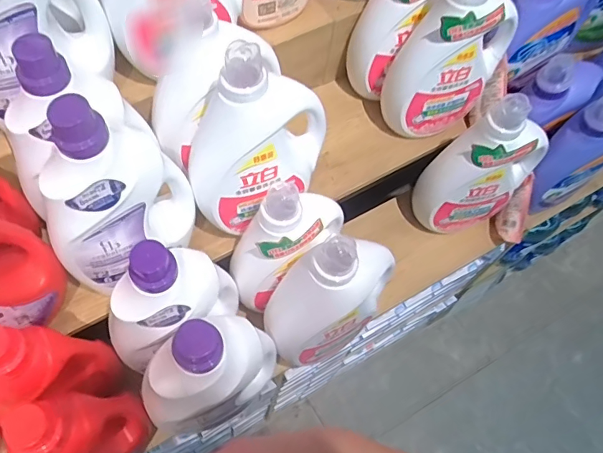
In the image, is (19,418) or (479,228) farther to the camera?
(479,228)

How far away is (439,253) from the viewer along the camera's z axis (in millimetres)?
1123

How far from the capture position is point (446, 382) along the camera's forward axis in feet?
6.000

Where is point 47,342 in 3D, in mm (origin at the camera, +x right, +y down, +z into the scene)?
(-336, 153, 599)

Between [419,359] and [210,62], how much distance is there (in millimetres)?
1459

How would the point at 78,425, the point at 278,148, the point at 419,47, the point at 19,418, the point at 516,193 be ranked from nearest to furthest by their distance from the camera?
the point at 19,418
the point at 78,425
the point at 278,148
the point at 419,47
the point at 516,193

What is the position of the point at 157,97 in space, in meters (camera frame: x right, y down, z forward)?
(-0.230, -0.204, 0.769)

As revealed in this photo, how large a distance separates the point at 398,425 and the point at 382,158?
1092mm

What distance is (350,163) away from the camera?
39.92 inches

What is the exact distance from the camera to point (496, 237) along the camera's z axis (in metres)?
1.112

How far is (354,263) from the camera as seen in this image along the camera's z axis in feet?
2.118

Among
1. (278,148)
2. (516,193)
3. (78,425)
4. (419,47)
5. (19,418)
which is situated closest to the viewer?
(19,418)

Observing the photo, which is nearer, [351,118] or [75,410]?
[75,410]

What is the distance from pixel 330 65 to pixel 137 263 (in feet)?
2.218

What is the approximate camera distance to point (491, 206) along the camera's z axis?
1.037 metres

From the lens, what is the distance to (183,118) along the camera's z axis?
75.2 centimetres

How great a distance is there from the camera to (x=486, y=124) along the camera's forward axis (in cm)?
86.8

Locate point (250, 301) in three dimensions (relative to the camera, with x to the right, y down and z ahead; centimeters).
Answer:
(-9.4, 13.6, 85.9)

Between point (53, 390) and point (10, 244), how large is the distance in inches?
8.40

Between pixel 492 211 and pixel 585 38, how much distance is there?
541 mm

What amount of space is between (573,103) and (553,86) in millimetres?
54

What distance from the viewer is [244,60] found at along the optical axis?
60.2 centimetres

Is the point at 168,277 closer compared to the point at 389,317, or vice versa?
the point at 168,277
